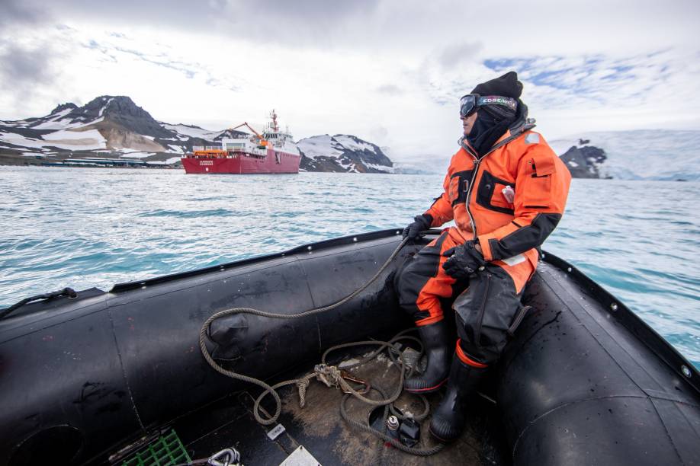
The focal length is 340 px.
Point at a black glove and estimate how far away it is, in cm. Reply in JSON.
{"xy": [463, 260], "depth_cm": 129.4}
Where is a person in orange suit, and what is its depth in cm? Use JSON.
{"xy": [481, 245], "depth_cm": 127.6}
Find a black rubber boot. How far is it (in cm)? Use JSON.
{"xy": [455, 401], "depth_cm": 130.1}
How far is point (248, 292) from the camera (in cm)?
148.0
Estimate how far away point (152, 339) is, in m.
1.248
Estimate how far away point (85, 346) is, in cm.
114.8
